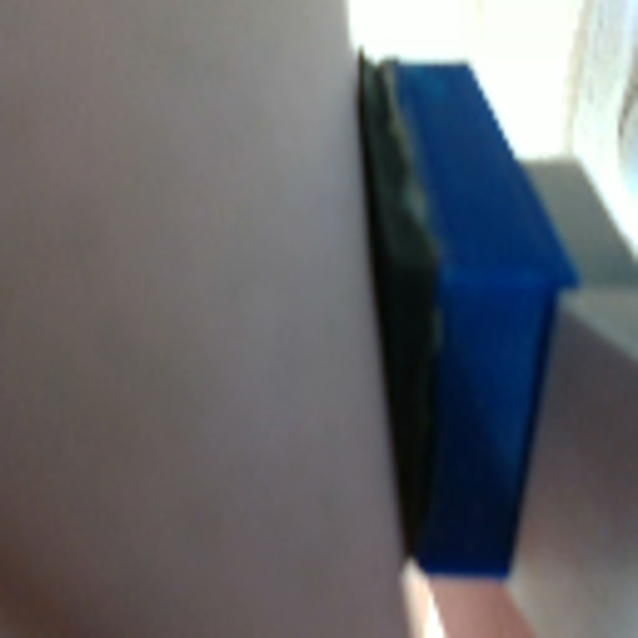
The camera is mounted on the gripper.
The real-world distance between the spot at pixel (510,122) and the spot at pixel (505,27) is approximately 6.6cm.
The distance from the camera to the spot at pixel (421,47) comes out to 56.3cm.
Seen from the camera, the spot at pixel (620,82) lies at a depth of 57.6cm.
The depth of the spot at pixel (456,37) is 56.0cm.
